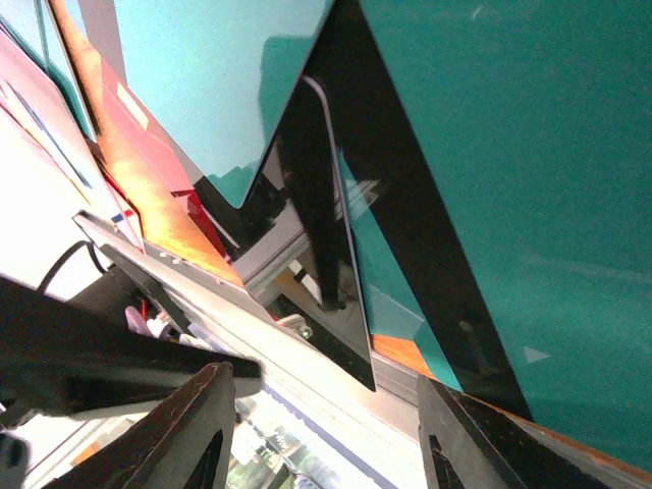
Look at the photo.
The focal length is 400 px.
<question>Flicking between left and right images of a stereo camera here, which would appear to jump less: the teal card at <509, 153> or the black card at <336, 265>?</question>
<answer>the black card</answer>
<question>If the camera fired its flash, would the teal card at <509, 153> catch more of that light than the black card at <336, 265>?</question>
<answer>yes</answer>
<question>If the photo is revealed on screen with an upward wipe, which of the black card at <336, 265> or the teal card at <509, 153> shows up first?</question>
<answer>the black card</answer>
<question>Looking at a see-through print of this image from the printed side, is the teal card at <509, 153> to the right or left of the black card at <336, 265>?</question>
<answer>right</answer>
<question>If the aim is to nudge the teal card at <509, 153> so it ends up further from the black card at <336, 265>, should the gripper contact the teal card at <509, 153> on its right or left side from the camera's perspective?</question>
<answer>left</answer>
